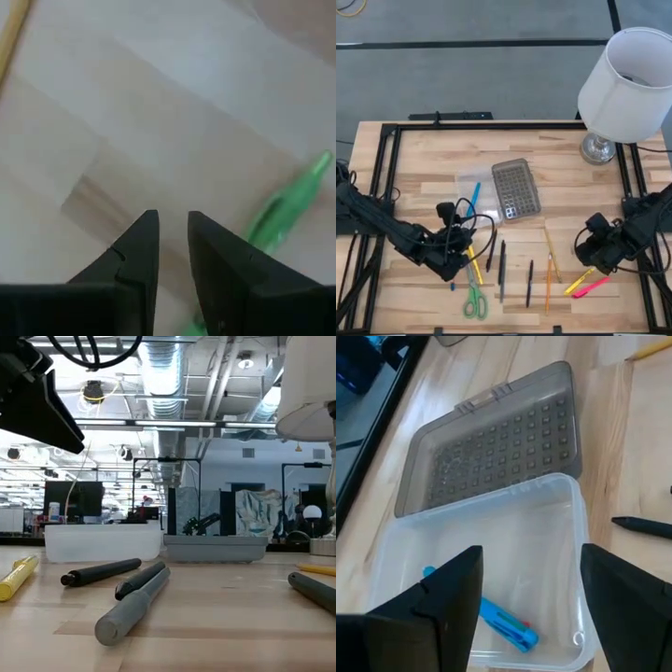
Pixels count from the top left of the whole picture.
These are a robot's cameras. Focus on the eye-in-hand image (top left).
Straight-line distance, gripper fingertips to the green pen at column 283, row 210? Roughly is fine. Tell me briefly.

roughly 6 cm

